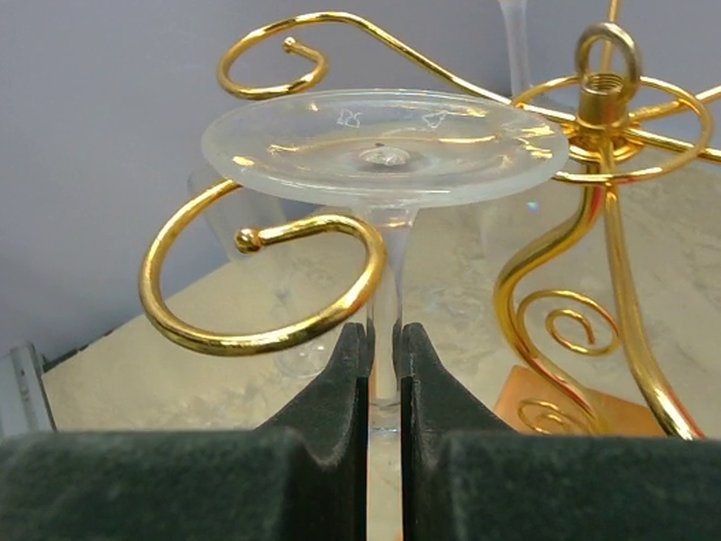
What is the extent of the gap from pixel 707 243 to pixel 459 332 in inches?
10.37

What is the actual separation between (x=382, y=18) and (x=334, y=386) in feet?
2.08

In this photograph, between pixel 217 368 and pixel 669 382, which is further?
pixel 217 368

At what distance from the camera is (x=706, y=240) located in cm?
51.1

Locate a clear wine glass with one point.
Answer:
(382, 147)

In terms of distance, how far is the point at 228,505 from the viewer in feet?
0.11

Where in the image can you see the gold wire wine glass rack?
[602,78]

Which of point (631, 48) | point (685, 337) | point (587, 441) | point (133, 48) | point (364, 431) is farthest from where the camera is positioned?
point (133, 48)

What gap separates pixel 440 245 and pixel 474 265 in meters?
0.05

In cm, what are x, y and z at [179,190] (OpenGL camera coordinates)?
(-20.1, 8.9, -61.1)

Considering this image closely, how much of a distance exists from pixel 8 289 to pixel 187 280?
180 millimetres

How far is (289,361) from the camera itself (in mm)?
522

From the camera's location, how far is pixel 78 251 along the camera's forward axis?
1.928 feet

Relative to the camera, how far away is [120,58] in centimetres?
51.7

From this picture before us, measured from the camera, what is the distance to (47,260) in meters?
0.58

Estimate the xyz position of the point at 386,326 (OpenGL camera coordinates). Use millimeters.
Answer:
(6, -13, -126)

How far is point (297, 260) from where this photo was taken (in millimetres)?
621

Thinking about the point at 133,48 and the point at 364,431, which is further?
the point at 133,48

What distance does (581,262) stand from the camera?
1.730ft
